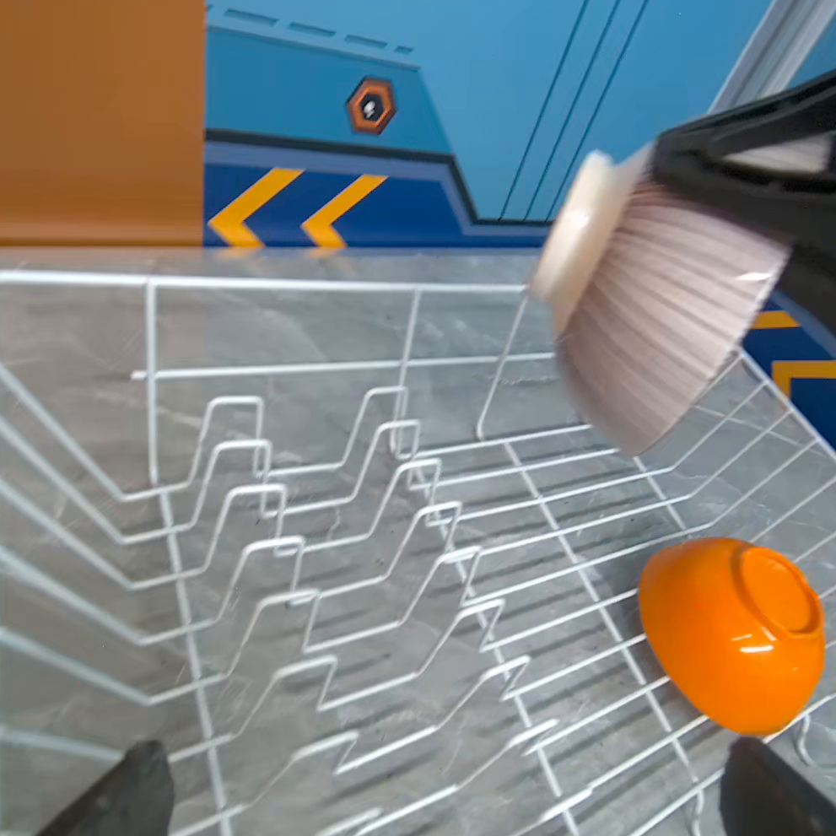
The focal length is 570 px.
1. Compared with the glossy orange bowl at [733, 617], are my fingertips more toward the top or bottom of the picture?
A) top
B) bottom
B
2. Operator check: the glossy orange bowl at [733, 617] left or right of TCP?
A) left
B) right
B
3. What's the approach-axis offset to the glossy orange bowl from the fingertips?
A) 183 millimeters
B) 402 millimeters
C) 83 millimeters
A
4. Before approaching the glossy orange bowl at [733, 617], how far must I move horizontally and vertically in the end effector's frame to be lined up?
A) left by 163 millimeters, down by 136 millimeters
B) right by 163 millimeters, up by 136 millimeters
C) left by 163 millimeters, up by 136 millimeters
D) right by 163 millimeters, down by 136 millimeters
D
